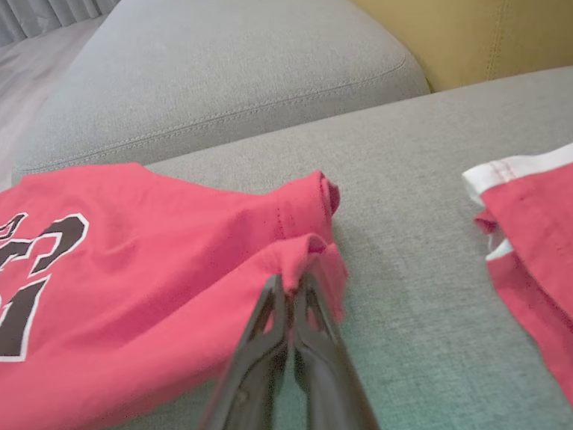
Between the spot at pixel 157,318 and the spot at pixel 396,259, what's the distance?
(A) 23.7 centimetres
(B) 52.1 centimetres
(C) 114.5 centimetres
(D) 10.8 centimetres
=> (D) 10.8 centimetres
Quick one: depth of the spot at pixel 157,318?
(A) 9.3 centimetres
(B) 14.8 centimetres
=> (B) 14.8 centimetres
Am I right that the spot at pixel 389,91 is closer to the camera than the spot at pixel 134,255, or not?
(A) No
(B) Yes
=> (A) No
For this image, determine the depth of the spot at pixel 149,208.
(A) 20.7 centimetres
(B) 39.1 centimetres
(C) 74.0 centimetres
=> (A) 20.7 centimetres
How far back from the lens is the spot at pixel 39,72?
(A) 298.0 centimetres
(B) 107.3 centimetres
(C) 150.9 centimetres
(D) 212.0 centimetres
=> (D) 212.0 centimetres
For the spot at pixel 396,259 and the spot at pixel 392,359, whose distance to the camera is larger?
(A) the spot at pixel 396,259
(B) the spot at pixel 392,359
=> (A) the spot at pixel 396,259
